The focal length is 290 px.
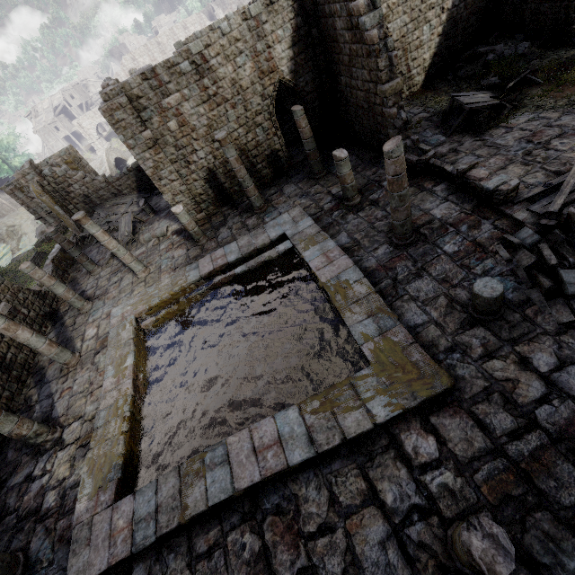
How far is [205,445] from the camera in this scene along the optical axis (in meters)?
8.00

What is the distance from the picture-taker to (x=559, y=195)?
817cm

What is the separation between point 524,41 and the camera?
13.8 metres

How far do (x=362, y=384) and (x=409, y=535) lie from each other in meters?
2.75

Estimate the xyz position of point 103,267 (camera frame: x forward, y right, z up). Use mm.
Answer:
(17812, -11383, 1252)

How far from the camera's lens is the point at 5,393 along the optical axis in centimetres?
1175

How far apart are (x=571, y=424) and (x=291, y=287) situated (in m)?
7.82

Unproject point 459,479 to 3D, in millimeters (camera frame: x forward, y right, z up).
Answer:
(5371, 3214, -3584)

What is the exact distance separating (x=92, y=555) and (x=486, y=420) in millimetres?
9348

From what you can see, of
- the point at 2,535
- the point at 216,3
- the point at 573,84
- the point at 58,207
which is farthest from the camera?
the point at 216,3

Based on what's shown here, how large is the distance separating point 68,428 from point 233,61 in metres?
16.4

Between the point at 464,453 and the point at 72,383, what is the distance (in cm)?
1358

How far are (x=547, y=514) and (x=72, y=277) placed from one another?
2331 cm

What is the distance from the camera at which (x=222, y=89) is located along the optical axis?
13.6 meters

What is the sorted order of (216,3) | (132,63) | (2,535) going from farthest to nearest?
(216,3) > (132,63) > (2,535)

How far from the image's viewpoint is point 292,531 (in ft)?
18.9

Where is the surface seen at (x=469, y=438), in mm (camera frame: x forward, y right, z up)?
(5711, 3614, -3007)

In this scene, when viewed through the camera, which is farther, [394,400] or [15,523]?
[15,523]

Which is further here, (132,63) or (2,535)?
(132,63)

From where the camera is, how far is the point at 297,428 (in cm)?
670

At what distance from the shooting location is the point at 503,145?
428 inches

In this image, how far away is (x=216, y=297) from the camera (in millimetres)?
11977

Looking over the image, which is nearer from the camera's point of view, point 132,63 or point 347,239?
point 347,239
